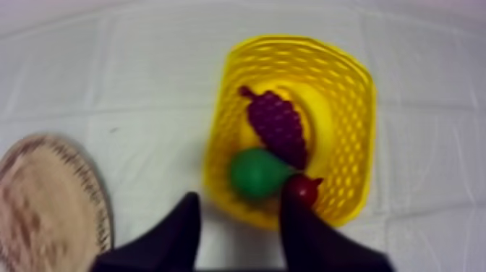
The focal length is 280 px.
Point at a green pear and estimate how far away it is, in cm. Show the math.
Pixel: (257, 173)
Edges: (237, 153), (276, 192)
Size in the image = sqrt((276 - 237)**2 + (192 - 153)**2) = 55 px
Physical size ~ 6.4 cm
Distance from the camera = focal length * physical size / size in the image = 280 * 6.4 / 55 = 32.6 cm
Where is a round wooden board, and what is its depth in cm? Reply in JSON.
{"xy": [44, 203], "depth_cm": 36.4}
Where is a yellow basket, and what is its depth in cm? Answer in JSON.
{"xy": [357, 123], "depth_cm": 33.1}
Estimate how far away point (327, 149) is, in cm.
36.3
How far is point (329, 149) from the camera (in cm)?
36.4
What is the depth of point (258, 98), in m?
0.359
